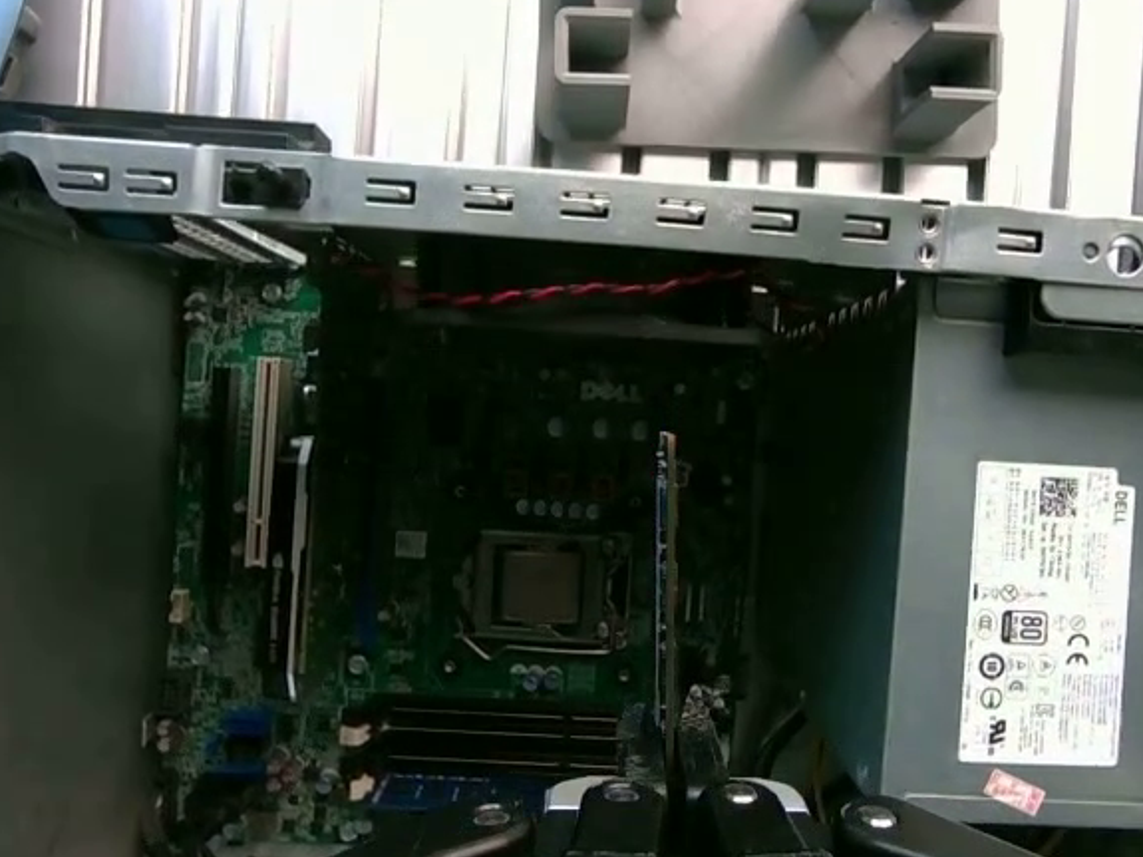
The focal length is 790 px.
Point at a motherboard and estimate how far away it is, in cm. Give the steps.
Pixel: (430, 587)
Opposite edges: (174, 550), (743, 599)
Span in pixels = √((743 − 174)² + (599 − 550)²) = 571 px
Actual span ≈ 24.3 cm
Distance from the camera = focal length × actual span ÷ span in pixels = 790 × 24.3 ÷ 571 = 33.6 cm
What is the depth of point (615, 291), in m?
0.189
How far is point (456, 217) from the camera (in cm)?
17.9
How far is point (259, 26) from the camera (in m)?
0.342
